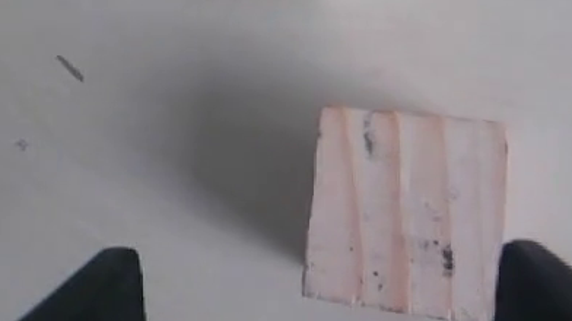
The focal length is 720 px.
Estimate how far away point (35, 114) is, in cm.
26.7
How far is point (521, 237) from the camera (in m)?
0.228
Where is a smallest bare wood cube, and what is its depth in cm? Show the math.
Pixel: (409, 187)
Opposite edges: (397, 311), (418, 115)
Apparent span = √((418 - 397)² + (311 - 115)²) = 197 px
Real span ≈ 5.0 cm
Depth = focal length · real span / apparent span = 720 · 5.0 / 197 = 18.3 cm
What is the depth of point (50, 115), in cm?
26.6
